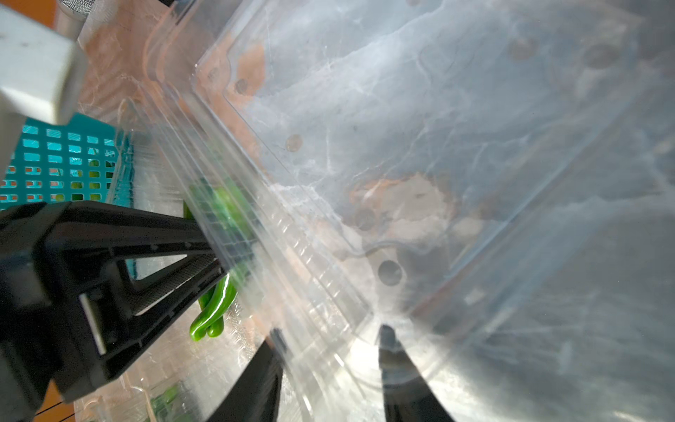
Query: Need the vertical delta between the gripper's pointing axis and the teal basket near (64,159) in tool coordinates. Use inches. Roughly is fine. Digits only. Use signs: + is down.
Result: -1
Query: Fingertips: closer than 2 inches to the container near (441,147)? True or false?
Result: false
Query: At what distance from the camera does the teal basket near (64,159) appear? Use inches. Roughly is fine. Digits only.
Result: 9
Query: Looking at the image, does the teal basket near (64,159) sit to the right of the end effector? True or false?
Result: false
